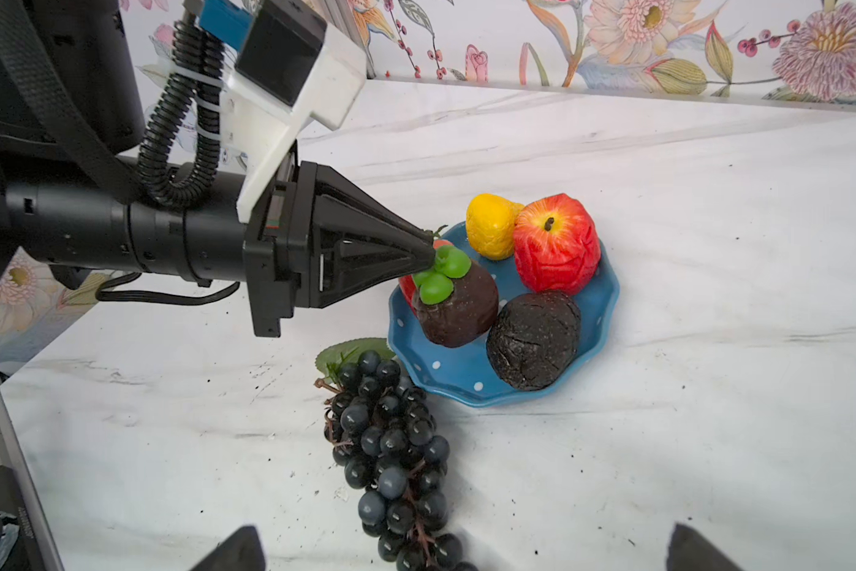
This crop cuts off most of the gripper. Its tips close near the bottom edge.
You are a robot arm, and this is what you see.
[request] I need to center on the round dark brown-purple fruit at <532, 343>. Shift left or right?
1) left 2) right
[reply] 2
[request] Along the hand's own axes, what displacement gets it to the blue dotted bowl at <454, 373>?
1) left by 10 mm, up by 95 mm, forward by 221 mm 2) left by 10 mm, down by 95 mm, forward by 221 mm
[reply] 2
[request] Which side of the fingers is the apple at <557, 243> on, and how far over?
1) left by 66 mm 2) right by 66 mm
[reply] 2
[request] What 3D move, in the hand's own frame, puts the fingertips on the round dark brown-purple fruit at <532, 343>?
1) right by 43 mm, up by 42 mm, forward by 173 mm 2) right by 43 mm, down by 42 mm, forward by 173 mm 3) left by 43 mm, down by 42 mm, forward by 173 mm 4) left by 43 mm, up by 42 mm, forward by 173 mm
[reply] 2
